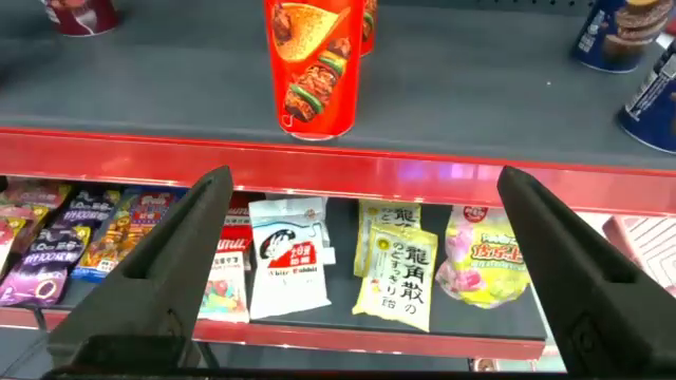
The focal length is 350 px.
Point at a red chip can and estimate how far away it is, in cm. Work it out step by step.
Pixel: (315, 63)
Endpoints: (271, 70), (358, 70)
Apparent size = 358 - 271 = 87 px
Actual size ~ 6.0 cm
Depth = focal length * actual size / apparent size = 350 * 6.0 / 87 = 24.1 cm
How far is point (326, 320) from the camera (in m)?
0.60
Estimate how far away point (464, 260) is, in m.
0.57
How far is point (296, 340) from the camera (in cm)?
61.1
